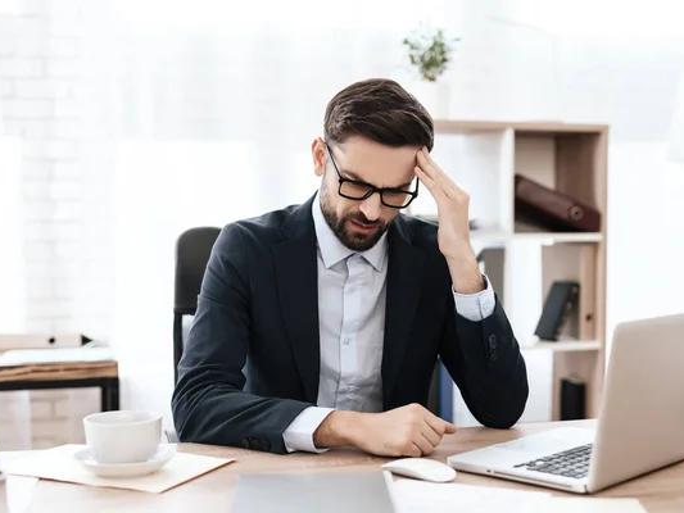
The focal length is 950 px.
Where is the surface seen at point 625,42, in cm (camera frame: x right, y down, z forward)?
(103, -78, 347)

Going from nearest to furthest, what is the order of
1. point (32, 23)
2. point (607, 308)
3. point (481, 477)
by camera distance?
point (481, 477) → point (32, 23) → point (607, 308)

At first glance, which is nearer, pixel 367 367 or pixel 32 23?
pixel 367 367

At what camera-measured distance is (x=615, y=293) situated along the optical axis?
3528 mm

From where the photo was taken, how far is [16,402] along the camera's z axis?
3.01 metres

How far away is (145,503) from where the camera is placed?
112 centimetres

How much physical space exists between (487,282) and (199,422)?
0.57 m

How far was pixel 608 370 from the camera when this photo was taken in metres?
1.15

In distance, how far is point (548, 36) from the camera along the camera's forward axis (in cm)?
339

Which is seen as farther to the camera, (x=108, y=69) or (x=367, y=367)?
(x=108, y=69)

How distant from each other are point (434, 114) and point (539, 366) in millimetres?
1029

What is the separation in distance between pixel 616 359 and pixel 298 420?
1.58ft

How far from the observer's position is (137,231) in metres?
3.03

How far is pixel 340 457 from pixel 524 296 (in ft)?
6.96

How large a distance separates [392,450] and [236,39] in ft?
6.77

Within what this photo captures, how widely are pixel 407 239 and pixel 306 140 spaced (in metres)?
1.40

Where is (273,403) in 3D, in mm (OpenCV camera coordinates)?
(-105, 226, 1461)

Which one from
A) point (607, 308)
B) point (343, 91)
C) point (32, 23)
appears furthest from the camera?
point (607, 308)

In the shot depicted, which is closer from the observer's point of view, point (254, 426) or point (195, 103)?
point (254, 426)

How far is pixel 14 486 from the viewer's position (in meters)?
1.18

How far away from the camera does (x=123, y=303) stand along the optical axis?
3043 millimetres

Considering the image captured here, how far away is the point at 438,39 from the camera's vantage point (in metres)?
3.10

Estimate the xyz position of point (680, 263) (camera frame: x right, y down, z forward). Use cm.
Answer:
(128, 3, 358)
